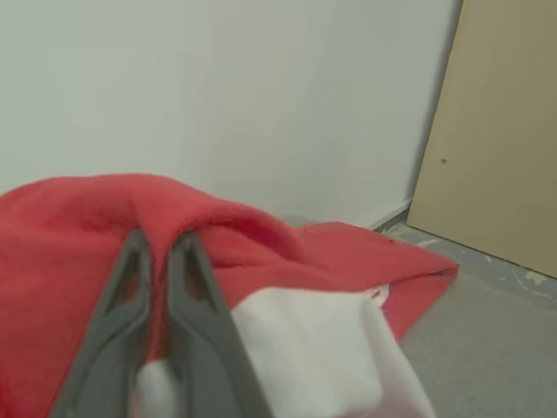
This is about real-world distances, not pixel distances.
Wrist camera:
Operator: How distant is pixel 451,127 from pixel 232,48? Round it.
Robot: The distance separating pixel 232,48 and pixel 451,127 is roughly 0.79 m.
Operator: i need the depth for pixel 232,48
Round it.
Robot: Along the camera's viewing axis, pixel 232,48 is 0.66 m out.
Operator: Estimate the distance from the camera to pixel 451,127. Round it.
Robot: The range from the camera to pixel 451,127 is 1.28 m.
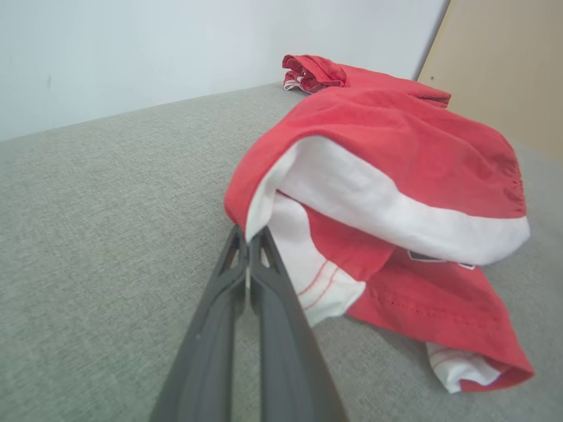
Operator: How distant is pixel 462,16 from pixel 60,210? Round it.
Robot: The distance separating pixel 60,210 and pixel 462,16 is roughly 1.28 m.
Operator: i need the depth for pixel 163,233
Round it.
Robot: Along the camera's viewing axis, pixel 163,233 is 0.15 m out.
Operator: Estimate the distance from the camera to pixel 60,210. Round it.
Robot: The range from the camera to pixel 60,210 is 0.15 m.
